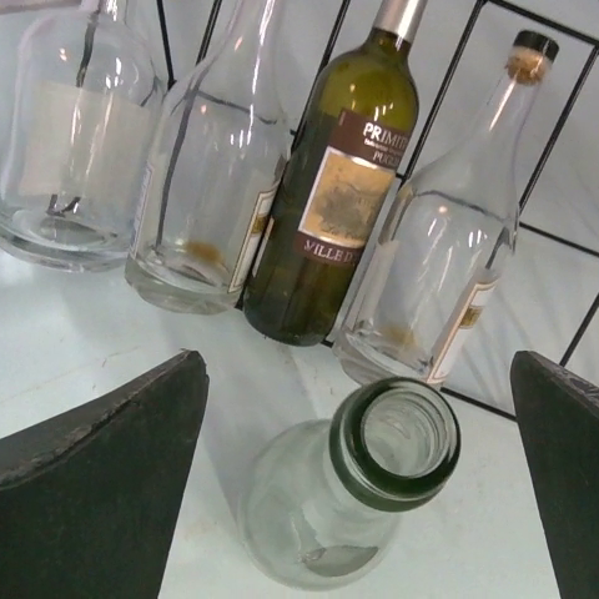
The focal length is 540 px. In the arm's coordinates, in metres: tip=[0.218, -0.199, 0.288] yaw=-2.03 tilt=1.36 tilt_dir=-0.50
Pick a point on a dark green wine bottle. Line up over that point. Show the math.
Dark green wine bottle: pixel (356, 127)
Going straight down, the gripper lands at: (284, 496)
Error right in the image ≈ 0.021 m
Error up in the image ≈ 0.201 m
Image right, in the arm's axes = (cos(yaw), sin(yaw)) = (cos(-2.03), sin(-2.03)) = (-0.443, -0.896)
Image up, in the arm's axes = (-sin(yaw), cos(yaw)) = (0.896, -0.443)
Move = error right × image right + error up × image up = 0.021 × (-0.443, -0.896) + 0.201 × (0.896, -0.443) = (0.171, -0.108) m
Target = tip + move = (0.218, -0.199) + (0.171, -0.108) = (0.389, -0.307) m
Distance to move = √(0.171² + (-0.108)²) = 0.202 m
Already lined up (within 0.02 m)? 0.202 ≥ 0.02, so no
